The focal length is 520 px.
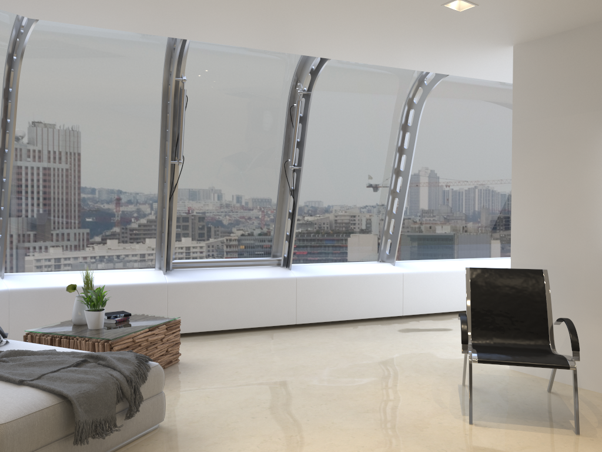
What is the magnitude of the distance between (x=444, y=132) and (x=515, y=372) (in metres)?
3.64

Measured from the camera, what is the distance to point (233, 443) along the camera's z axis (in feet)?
10.3

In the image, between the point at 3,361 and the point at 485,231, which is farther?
the point at 485,231

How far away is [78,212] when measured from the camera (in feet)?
18.7

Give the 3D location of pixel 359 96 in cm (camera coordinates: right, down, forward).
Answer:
(73, -161, 649)

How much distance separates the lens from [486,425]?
343 cm

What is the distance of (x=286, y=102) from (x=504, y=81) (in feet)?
8.20

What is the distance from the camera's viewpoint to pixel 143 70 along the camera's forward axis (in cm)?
548

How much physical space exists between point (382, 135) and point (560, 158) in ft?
9.16

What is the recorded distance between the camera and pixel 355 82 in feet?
20.8

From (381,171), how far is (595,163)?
315 centimetres

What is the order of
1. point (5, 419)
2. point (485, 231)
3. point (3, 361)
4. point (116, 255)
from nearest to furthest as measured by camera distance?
point (5, 419)
point (3, 361)
point (116, 255)
point (485, 231)

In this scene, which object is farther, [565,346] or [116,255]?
[116,255]

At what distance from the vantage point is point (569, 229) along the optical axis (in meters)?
4.26

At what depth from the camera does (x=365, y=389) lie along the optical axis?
13.5 feet

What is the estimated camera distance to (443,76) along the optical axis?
242 inches

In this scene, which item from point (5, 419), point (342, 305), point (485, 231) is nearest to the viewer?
point (5, 419)

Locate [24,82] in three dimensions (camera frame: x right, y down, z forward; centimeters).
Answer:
(-273, -142, 515)

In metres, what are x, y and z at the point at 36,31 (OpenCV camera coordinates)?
(-2.49, -1.83, 4.90)

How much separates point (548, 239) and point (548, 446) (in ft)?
6.16

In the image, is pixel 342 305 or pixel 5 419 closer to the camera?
pixel 5 419

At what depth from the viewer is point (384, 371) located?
4612 millimetres

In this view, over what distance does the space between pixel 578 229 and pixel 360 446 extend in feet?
8.33
